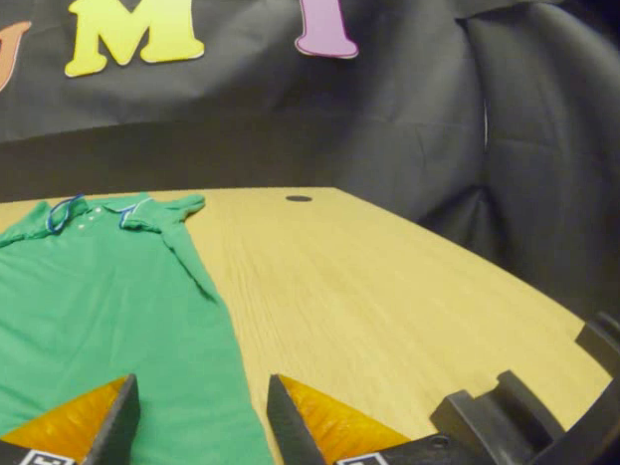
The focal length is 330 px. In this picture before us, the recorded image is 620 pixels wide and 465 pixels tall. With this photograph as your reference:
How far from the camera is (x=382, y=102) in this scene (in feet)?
2.350

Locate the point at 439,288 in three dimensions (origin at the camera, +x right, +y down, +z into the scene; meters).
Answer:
(0.145, 0.063, 0.323)

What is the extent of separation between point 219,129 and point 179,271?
475mm

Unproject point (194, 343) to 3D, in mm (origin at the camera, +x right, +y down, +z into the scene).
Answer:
(-79, 91, 204)

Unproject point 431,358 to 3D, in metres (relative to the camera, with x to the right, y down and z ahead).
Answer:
(0.100, 0.102, 0.214)

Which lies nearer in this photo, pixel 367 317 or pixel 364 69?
pixel 367 317

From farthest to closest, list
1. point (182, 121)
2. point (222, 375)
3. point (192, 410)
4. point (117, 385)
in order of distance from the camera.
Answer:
point (182, 121) > point (222, 375) > point (192, 410) > point (117, 385)

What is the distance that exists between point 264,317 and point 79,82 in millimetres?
737

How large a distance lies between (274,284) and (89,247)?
9.87 inches

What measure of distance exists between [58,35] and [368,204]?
0.907 metres

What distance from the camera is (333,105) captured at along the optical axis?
70.3 centimetres

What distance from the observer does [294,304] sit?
0.275 m

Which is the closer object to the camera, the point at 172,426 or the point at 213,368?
the point at 172,426

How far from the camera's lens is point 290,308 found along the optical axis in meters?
0.269

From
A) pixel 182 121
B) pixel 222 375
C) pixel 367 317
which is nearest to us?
pixel 222 375

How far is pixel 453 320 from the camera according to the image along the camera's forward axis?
266 mm

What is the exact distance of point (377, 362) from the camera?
208mm

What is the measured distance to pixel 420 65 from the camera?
68.7 cm

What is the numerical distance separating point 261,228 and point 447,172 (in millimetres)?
548

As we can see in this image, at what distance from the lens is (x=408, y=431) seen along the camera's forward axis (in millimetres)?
146

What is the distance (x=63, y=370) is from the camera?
0.143 metres

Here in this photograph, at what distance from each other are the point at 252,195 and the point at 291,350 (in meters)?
0.515

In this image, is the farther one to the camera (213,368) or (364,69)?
(364,69)
